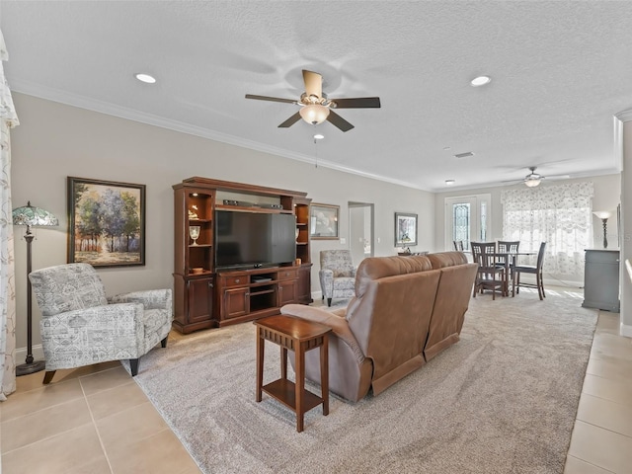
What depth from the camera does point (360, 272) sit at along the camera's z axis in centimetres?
208

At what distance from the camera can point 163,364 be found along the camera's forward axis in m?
2.91

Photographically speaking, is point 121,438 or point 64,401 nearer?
point 121,438

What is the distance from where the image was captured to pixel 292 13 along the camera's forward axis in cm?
201

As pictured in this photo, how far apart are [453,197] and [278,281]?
6.76 m

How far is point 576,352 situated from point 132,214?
5.18 meters

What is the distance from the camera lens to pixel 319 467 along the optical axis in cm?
162

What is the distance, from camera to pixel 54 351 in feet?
8.25

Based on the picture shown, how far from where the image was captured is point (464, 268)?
295 cm

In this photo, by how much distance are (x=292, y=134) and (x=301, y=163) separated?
3.94 ft

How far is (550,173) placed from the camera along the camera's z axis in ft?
22.5

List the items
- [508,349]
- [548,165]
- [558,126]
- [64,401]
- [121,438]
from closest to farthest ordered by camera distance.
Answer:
[121,438] < [64,401] < [508,349] < [558,126] < [548,165]

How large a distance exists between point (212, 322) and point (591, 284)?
6038 mm

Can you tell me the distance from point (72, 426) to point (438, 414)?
2476 mm

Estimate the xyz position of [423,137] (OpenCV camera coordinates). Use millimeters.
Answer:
(1616, -1496, 4559)

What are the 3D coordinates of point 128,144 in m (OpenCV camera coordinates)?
(-2.25, -1.11, 3.64)

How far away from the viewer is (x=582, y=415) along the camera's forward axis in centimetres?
208

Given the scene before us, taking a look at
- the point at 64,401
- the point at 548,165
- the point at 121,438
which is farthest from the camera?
the point at 548,165

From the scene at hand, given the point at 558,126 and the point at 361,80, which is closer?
the point at 361,80

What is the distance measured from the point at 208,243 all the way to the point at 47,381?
2091mm

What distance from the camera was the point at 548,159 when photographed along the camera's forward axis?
5.75 meters

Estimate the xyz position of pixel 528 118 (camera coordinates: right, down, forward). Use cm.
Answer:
(265, -148, 376)

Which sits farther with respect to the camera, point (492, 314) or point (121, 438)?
point (492, 314)
